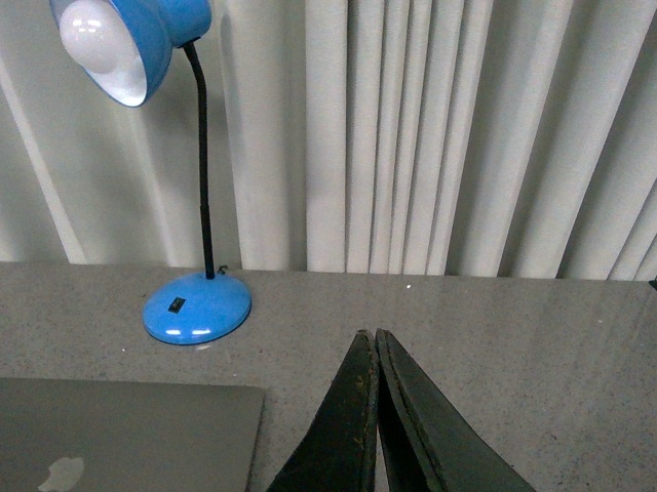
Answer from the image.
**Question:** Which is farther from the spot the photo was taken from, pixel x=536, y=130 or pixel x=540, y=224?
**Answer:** Pixel x=540, y=224.

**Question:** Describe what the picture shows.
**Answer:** A robot gripper with dark fingers points over a speckled grey tabletop that has a blue desk lamp with a black neck and a closed grey laptop on it, with pale curtains hanging behind.

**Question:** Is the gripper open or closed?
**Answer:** The gripper is closed, with its two dark fingers meeting at the tips.

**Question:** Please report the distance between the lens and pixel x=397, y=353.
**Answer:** 8.8 centimetres.

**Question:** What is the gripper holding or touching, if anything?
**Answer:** The gripper doesn't appear to be holding anything.

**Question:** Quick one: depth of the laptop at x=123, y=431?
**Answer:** 38.0 centimetres.

